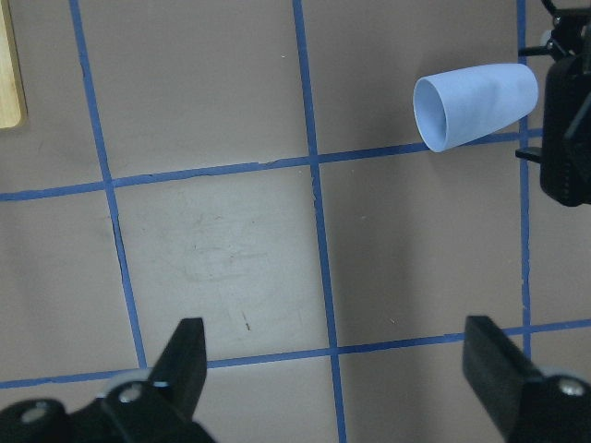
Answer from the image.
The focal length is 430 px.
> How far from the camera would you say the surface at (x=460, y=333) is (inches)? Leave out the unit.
21.1
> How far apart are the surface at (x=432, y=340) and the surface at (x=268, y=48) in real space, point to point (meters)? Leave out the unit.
0.397
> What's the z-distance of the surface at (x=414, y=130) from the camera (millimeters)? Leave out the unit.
490
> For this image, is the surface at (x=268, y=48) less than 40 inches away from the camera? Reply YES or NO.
YES.
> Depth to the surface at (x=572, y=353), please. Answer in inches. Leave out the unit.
21.4
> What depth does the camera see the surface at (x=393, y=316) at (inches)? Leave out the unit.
20.9
